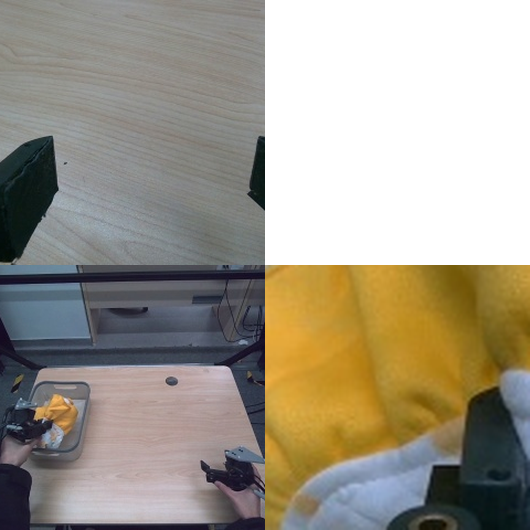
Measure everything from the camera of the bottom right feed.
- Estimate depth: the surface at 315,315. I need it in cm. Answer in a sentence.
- Seen from the camera, the surface at 315,315 lies at a depth of 16.4 cm.
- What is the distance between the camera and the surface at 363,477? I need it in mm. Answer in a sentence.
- The surface at 363,477 has a depth from the camera of 123 mm.
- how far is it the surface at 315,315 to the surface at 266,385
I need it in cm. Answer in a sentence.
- The straight-line distance between the surface at 315,315 and the surface at 266,385 is 2.7 cm.
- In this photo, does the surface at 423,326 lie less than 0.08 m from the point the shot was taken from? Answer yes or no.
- no
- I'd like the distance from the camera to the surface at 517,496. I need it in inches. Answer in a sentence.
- From the viewpoint of this photo, the surface at 517,496 is 3.0 in away.
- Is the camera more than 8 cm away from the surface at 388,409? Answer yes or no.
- yes
